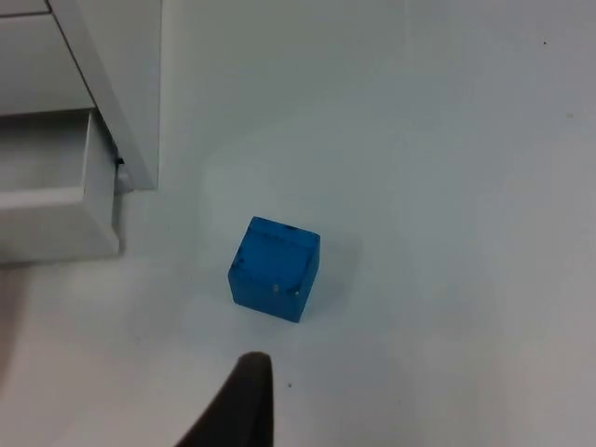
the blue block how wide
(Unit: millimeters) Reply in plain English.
Something like 60 mm.
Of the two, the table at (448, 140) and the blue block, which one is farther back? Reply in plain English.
The more distant is the table.
